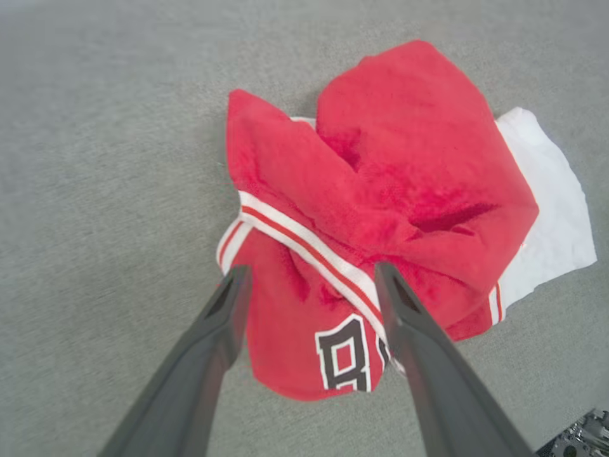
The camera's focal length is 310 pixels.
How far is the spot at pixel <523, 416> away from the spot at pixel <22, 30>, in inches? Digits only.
19.8
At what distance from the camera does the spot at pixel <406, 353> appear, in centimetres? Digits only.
7.4
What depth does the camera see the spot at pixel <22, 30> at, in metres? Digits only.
0.250
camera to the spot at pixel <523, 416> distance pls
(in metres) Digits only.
0.222
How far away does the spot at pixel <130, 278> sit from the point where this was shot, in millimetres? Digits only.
200
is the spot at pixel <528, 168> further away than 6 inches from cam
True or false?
True
